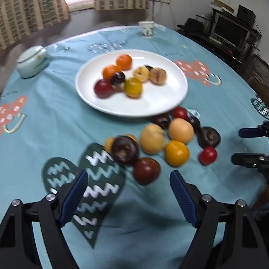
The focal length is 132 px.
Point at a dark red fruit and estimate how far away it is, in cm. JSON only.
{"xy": [146, 170], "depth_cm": 16.6}
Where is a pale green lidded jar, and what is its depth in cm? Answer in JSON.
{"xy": [31, 62], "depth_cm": 29.8}
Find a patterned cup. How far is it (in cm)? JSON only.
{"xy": [146, 28], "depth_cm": 42.6}
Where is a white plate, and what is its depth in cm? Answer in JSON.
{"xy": [149, 100], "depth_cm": 26.4}
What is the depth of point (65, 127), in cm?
23.1
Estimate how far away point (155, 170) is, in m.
0.170
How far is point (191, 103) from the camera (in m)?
0.271
